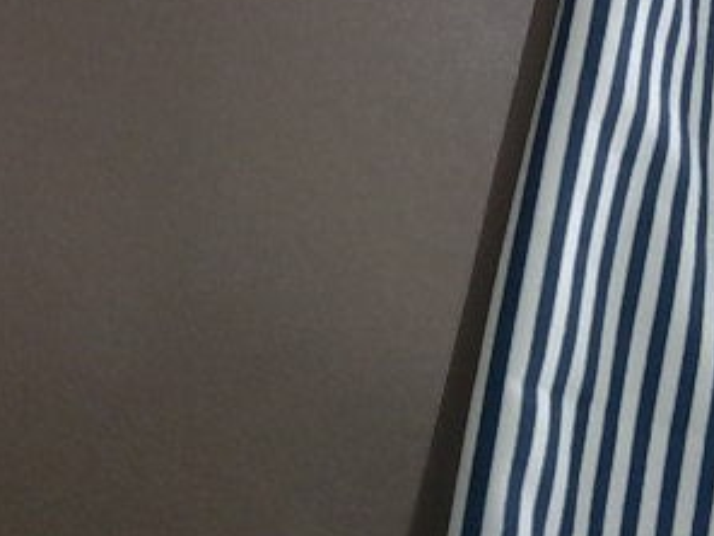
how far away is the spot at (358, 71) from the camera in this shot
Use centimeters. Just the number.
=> 18.3
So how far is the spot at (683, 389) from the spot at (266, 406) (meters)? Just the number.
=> 0.072
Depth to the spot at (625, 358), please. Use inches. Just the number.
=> 7.5
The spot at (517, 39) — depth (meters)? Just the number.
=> 0.195
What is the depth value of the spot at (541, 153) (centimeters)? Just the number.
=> 19.0
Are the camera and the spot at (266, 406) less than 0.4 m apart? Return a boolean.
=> True
